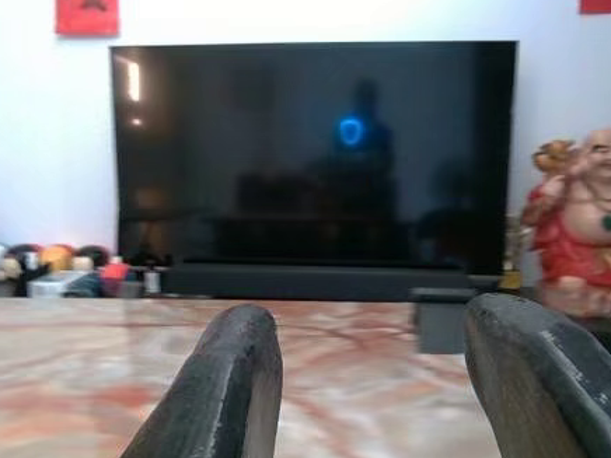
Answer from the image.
Looking at this photo, what's the depth of pixel (421, 447)?
Options: 15.7 in | 9.3 in | 5.5 in
Answer: 15.7 in
Please tell me whether pixel (307, 374) or pixel (117, 409) is farther from the camera.
Options: pixel (307, 374) | pixel (117, 409)
Answer: pixel (307, 374)
Please tell me the depth of pixel (236, 327) as seen from the camera.
Options: 1.9 in | 1.1 in | 0.6 in | 3.5 in
Answer: 3.5 in
What's the camera's distance to pixel (338, 350)?
Options: 51.1 in | 24.4 in | 222.9 in | 106.7 in
Answer: 24.4 in
What's the range from the camera to pixel (597, 164)?
Options: 76.5 in | 50.4 in
Answer: 50.4 in
Say the depth of pixel (215, 423).
Options: 2.5 in | 1.4 in
Answer: 2.5 in
How long would a straight line from pixel (236, 327) to pixel (215, 423) be?
Answer: 1.0 in
